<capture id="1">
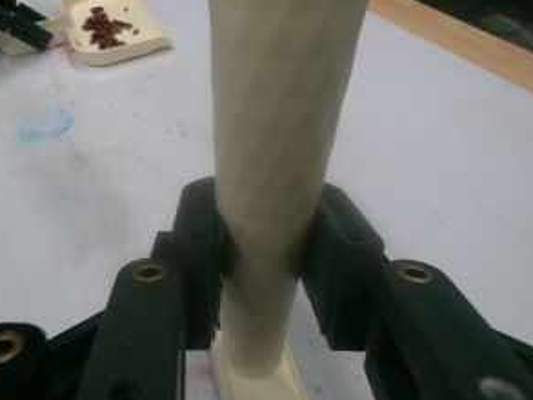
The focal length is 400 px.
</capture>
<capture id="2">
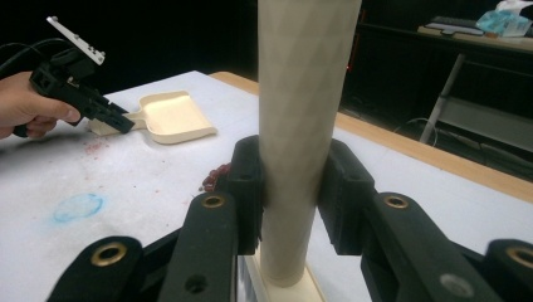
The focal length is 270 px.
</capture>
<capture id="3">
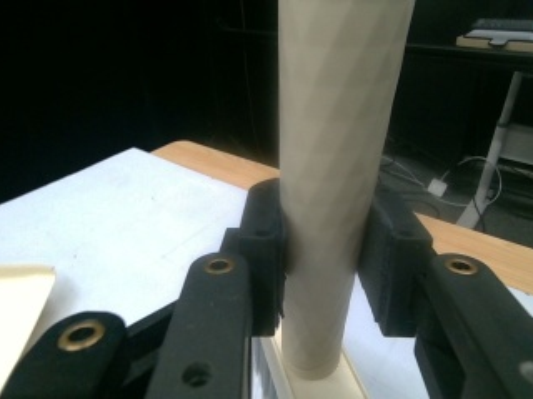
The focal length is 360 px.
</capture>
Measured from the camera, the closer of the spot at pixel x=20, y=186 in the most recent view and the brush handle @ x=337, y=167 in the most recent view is the brush handle @ x=337, y=167 in the most recent view.
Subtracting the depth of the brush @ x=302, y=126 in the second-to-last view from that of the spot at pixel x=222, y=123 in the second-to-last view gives 16.3 inches.
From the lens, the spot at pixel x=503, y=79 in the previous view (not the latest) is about 51.2 inches away.
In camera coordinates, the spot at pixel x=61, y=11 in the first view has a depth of 19.3 inches.
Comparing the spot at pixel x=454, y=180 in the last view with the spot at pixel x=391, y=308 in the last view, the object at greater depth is the spot at pixel x=454, y=180 in the last view.
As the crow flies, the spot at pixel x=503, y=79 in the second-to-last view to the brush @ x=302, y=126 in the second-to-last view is 67.0 inches.
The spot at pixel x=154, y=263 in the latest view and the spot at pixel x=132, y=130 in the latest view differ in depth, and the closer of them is the spot at pixel x=154, y=263 in the latest view.
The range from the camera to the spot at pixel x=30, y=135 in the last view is 41.0 inches.
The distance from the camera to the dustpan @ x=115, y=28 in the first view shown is 18.0 inches.
